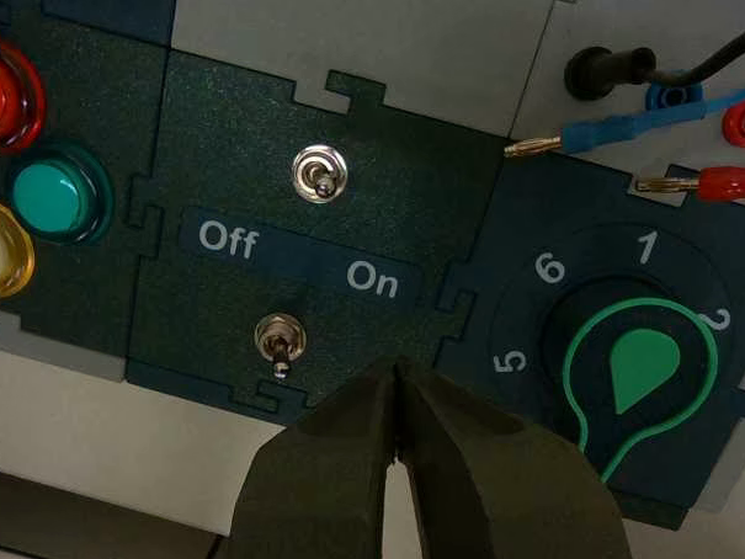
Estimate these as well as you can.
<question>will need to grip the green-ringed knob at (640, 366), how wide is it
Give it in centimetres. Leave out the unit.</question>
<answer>4.1</answer>
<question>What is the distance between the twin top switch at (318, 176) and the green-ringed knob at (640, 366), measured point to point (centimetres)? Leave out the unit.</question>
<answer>10.4</answer>
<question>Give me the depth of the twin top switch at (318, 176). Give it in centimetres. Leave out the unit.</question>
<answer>15.3</answer>
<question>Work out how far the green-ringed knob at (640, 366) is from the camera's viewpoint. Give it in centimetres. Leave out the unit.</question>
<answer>14.1</answer>
